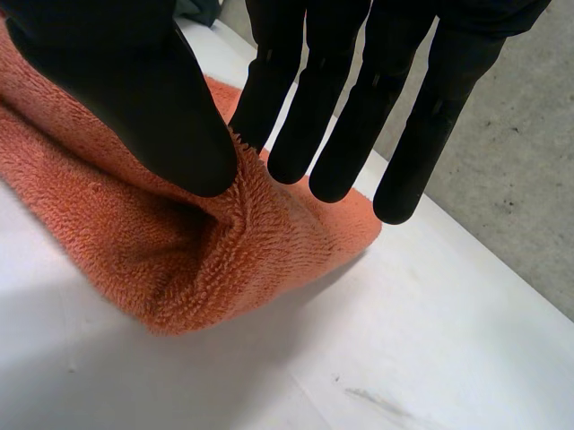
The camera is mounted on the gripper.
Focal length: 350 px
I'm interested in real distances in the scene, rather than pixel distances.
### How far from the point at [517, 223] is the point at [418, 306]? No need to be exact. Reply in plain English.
roughly 40 cm

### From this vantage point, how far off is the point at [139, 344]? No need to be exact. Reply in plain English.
It's 15 cm away.

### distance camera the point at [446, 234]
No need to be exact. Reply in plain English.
48 cm from the camera.

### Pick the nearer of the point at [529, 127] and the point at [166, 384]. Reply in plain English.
The point at [166, 384] is closer.

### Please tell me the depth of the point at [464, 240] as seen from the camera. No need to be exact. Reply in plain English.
Somewhere near 52 cm.

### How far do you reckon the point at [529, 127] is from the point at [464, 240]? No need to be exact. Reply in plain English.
Straight line: 21 cm.

